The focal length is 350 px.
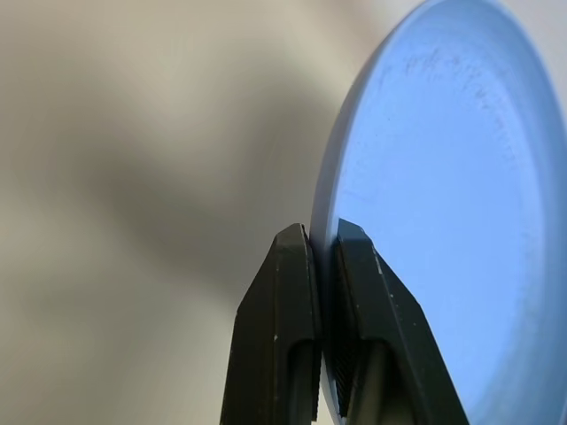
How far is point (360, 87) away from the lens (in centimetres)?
8.7

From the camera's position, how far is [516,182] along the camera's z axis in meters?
0.19

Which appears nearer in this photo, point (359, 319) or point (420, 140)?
point (359, 319)

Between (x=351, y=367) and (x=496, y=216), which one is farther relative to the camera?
(x=496, y=216)

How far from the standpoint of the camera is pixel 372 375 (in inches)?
2.43

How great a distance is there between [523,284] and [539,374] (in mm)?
45

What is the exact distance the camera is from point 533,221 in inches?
7.70

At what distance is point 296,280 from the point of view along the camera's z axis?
0.223 ft

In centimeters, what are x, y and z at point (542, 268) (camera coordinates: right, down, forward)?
(14.9, 3.2, 19.5)

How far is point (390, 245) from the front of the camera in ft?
0.40

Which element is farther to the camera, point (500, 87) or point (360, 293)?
point (500, 87)

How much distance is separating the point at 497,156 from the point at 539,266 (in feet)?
0.24

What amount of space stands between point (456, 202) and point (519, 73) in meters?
0.07

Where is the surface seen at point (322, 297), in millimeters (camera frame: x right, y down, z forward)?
(10, 19, 77)

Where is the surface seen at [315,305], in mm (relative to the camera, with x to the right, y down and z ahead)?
(7, 17, 65)

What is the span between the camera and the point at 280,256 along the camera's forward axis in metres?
0.07

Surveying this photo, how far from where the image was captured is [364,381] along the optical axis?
6.3cm

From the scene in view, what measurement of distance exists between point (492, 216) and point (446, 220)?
0.150ft

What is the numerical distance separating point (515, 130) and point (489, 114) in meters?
0.03

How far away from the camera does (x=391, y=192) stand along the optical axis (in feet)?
0.41

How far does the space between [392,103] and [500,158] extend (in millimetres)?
90
